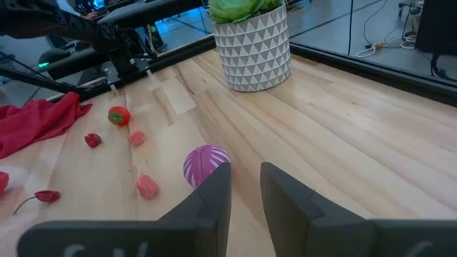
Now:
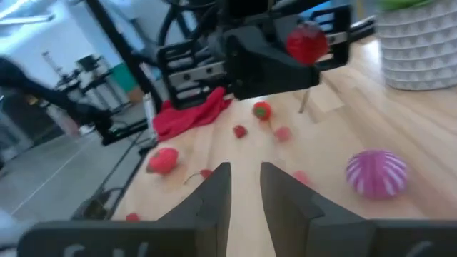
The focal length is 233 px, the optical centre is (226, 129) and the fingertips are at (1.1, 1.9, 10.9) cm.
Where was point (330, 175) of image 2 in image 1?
[175, 174]
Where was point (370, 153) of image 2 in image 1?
[200, 148]
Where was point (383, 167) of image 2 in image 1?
[209, 160]
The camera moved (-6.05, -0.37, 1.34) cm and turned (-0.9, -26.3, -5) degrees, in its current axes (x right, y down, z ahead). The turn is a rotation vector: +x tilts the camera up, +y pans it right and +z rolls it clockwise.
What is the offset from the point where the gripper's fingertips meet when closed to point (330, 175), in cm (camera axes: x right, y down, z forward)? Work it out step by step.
Match in image 1: (175, 174)
Lens distortion: small
Without the rotation = (175, 174) rotated by (0.9, 26.3, 5) degrees = (280, 170)
Disparity in x = 280 − 330 = -50 px
Pixels from centre = 280 − 226 = 54 px
Depth = (focal length × move right − pixels from centre × move ahead) ÷ disparity = (233 × (-6.05) − 54 × 1.34) ÷ (-50) = (-1409.65 − 72.36) ÷ (-50) = -1482.01 ÷ (-50) = 29.6 cm
Right of the camera ≈ 13.4 cm
Down from the camera ≈ 5.9 cm
Offset = (right, down, depth) − fingertips = (13.4, 5.9, 29.6) − (1.1, 1.9, 10.9) = (12.3, 4.0, 18.7) cm
Between the fingers? no
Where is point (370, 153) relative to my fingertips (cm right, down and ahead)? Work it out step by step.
Match in image 1: (200, 148)
Lens distortion: small
Without the rotation = (200, 148) rotated by (0.9, 26.3, 5) degrees = (309, 148)
Disparity in x = 309 − 370 = -61 px
Pixels from centre = 309 − 226 = 83 px
Depth = (focal length × move right − pixels from centre × move ahead) ÷ disparity = (233 × (-6.05) − 83 × 1.34) ÷ (-61) = (-1409.65 − 111.22) ÷ (-61) = -1520.87 ÷ (-61) = 24.9 cm
Right of the camera ≈ 15.6 cm
Down from the camera ≈ 2.5 cm
Offset = (right, down, depth) − fingertips = (15.6, 2.5, 24.9) − (1.1, 1.9, 10.9) = (14.5, 0.6, 14.0) cm
Between the fingers? no
